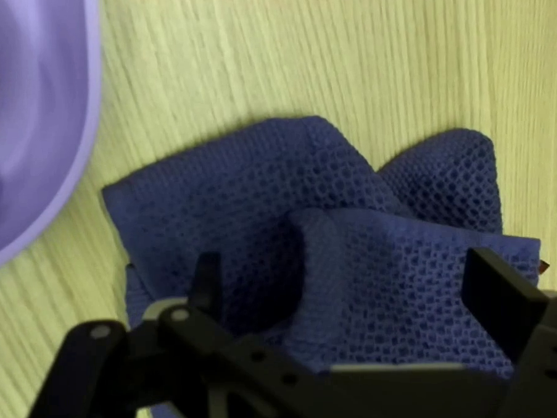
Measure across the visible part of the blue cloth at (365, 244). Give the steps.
True size ≈ 17.6 cm
Endpoints: (121, 237), (538, 250)
Size in the image = √((538 - 121)² + (250 - 237)²) = 417 px
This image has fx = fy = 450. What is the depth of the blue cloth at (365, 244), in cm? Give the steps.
Distance = focal length · true size / size in the image = 450 · 17.6 / 417 = 19.0 cm
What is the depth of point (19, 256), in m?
0.161
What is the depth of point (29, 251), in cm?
16.2
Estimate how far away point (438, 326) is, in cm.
18.6
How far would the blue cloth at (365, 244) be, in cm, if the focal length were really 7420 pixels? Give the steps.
Distance = focal length · true size / size in the image = 7420 · 17.6 / 417 = 313.2 cm
